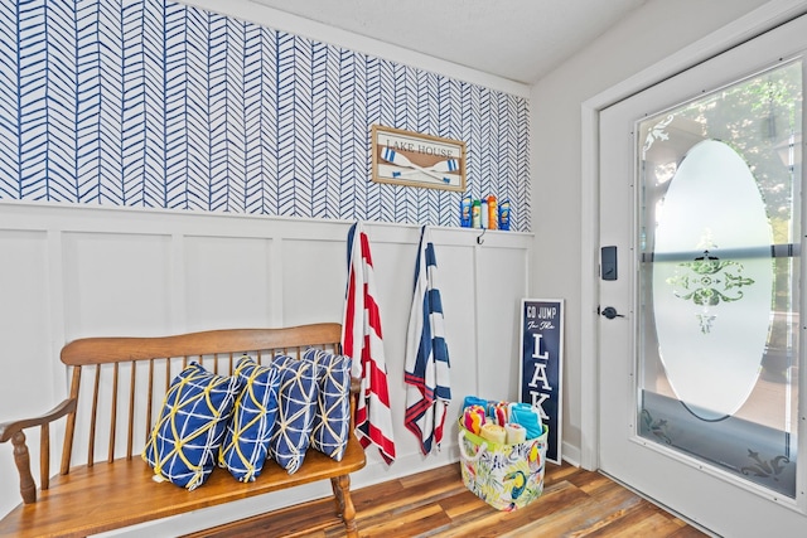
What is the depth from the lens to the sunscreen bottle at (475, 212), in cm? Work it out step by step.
Opposite edges: (476, 199), (476, 228)
True span across the view ≈ 18.0 cm
Apparent span = 228 − 199 = 29 px
Focal length ≈ 340 px
Distance = focal length × true span / apparent span = 340 × 18.0 / 29 = 211.0 cm
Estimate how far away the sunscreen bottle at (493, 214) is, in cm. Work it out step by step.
Opposite edges: (492, 194), (494, 229)
True span across the view ≈ 22.3 cm
Apparent span = √((494 − 492)² + (229 − 194)²) = 35 px
Distance = focal length × true span / apparent span = 340 × 22.3 / 35 = 216.6 cm
